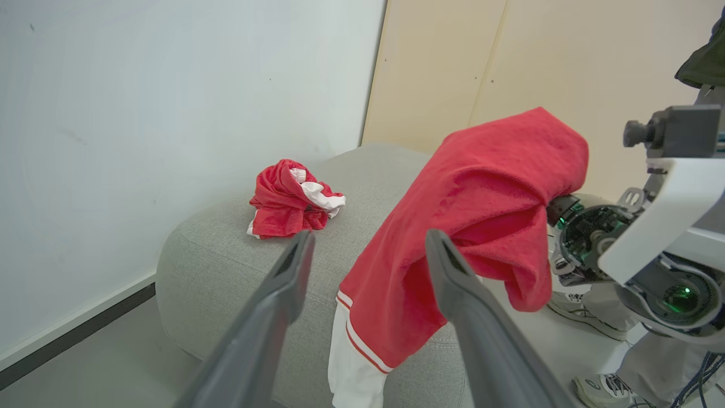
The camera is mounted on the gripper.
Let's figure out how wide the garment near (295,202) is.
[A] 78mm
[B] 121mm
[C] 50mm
[B] 121mm
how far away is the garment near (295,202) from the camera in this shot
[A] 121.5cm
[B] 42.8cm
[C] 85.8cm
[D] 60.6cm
[B] 42.8cm
